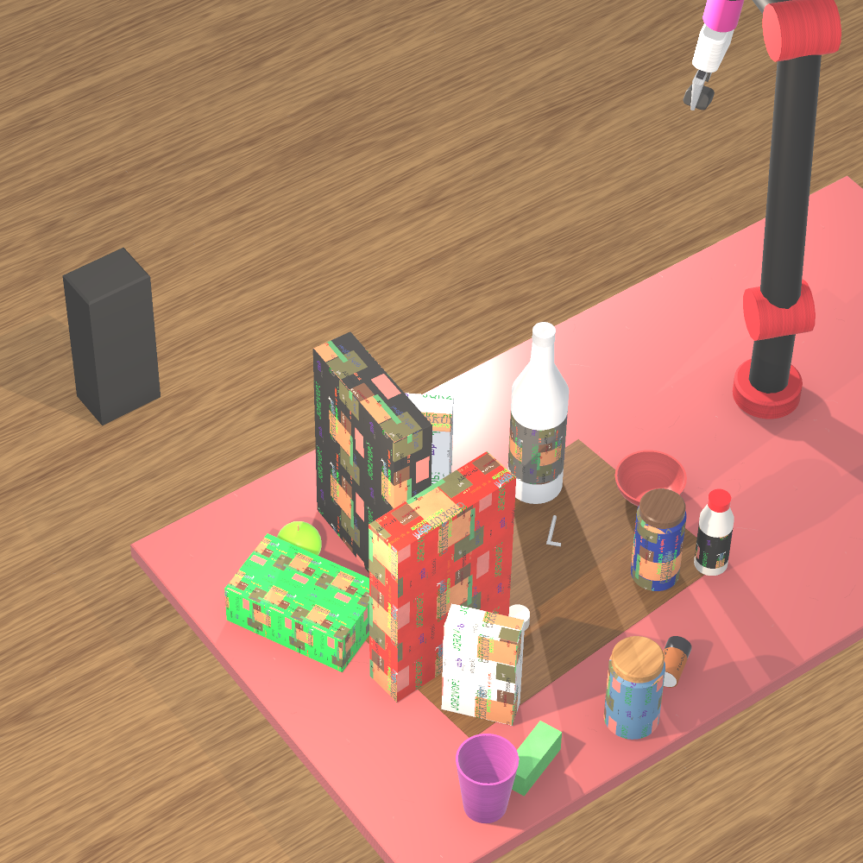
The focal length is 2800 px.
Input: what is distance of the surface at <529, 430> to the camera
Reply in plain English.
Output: The camera is 12 ft from the surface at <529, 430>.
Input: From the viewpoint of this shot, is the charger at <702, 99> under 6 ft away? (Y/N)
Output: N
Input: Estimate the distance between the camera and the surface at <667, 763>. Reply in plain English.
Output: About 15 ft from the camera.
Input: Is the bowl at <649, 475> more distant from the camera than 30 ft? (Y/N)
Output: N
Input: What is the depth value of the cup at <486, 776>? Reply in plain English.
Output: Around 11 ft.
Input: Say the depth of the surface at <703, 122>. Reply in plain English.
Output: Around 19 ft.
